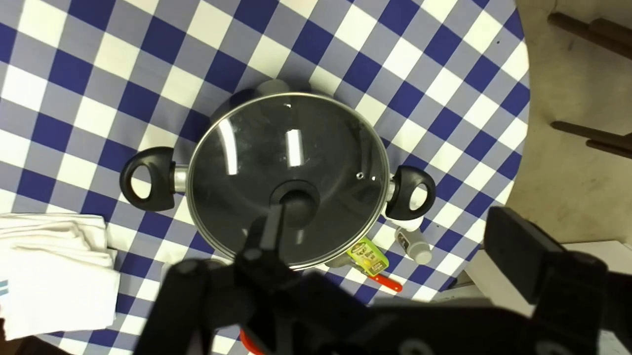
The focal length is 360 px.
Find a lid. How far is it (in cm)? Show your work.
Location: (293, 144)
Edges: (191, 159), (385, 196)
Apparent span = sqrt((385 - 191)^2 + (196 - 159)^2) = 197 px
Actual span ≈ 23.9 cm
Depth = focal length * actual span / apparent span = 360 * 23.9 / 197 = 43.7 cm
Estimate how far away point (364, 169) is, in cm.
45.0
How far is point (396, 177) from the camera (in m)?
0.471
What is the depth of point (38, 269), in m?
0.526
